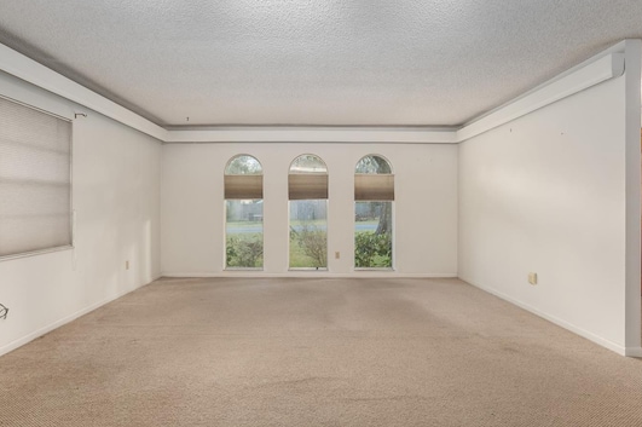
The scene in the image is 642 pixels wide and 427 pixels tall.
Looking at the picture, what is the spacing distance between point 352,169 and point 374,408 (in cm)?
496

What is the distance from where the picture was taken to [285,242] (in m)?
6.78

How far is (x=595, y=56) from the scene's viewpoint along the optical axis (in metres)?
3.57

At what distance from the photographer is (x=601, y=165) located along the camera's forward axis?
356 cm

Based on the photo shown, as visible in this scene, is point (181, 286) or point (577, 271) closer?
point (577, 271)

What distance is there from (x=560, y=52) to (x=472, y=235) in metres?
3.44

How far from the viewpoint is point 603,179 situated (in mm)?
3533

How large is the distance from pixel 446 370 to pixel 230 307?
2.83 m

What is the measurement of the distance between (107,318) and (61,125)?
7.52 feet

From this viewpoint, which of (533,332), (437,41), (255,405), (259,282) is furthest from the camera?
(259,282)

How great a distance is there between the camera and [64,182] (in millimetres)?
3977

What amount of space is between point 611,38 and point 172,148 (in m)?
6.41

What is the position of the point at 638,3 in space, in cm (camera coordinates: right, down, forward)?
(229, -152, 266)

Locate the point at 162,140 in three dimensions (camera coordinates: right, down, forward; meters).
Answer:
(-2.95, -1.35, 6.51)

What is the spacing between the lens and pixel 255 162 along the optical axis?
684 cm

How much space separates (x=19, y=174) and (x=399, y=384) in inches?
153

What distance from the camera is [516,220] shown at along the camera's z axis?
5.02 meters

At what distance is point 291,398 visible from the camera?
2.43 meters

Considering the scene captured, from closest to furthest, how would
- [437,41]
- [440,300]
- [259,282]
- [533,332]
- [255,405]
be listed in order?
[255,405], [437,41], [533,332], [440,300], [259,282]

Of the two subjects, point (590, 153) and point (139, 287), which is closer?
point (590, 153)

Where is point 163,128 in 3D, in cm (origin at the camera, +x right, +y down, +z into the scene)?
(-288, -155, 640)

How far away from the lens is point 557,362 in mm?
3113

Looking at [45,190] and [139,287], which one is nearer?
[45,190]
